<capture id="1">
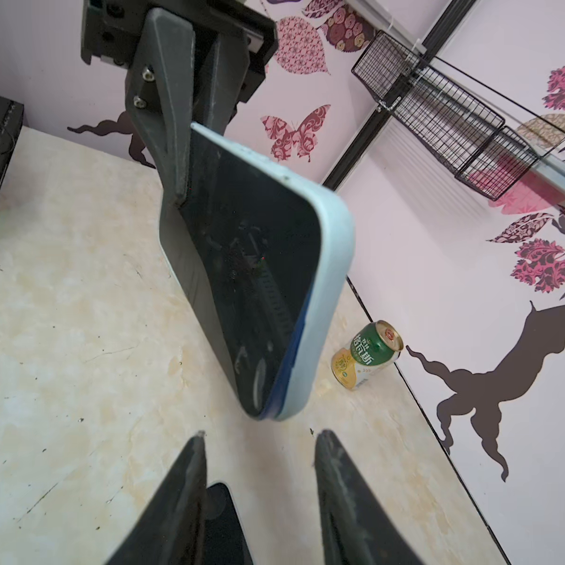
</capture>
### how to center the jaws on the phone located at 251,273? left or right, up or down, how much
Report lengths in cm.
0.2 cm to the left / 3.9 cm up

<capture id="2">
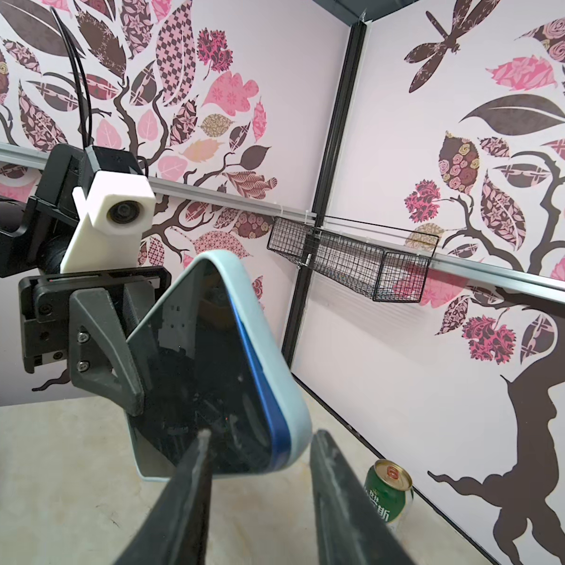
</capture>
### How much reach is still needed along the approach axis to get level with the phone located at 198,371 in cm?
3.3 cm

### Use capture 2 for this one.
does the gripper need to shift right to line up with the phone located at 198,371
no

